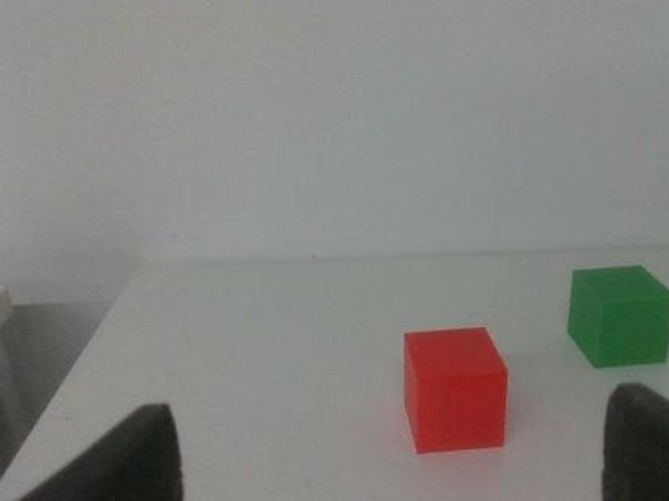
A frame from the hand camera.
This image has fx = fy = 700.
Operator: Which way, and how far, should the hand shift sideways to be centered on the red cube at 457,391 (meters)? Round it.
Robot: 0.04 to the right
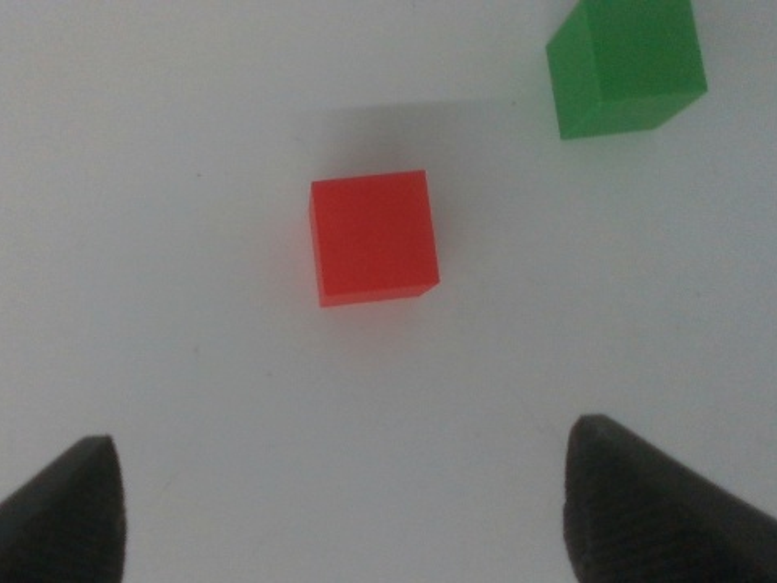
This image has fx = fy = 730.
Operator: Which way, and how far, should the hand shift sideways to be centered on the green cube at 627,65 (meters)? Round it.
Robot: 0.13 to the right
